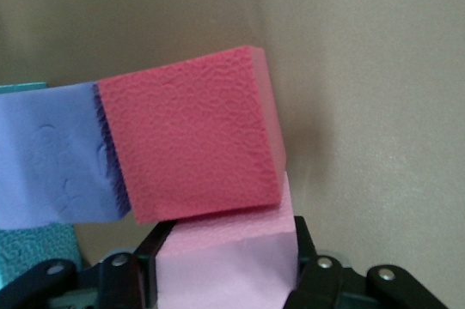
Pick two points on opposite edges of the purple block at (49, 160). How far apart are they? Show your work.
True span: about 5.5 cm
Edges: (41, 89), (57, 222)
Span in pixels = sqrt((57 - 41)^2 + (222 - 89)^2) = 134 px
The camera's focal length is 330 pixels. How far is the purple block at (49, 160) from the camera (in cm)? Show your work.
Depth = focal length * true span / span in pixels = 330 * 5.5 / 134 = 13.5 cm
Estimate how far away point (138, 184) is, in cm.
12.9
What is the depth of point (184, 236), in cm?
13.2
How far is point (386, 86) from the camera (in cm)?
16.7
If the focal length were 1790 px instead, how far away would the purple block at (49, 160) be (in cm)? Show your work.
Depth = focal length * true span / span in pixels = 1790 * 5.5 / 134 = 73.5 cm
